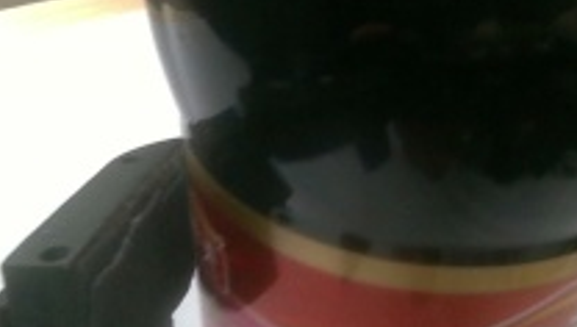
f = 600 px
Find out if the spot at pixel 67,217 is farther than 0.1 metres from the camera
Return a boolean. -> False
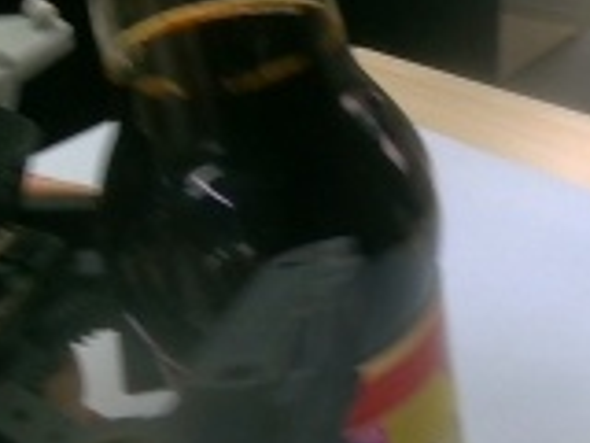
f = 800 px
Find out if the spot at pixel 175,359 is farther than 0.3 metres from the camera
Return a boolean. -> False
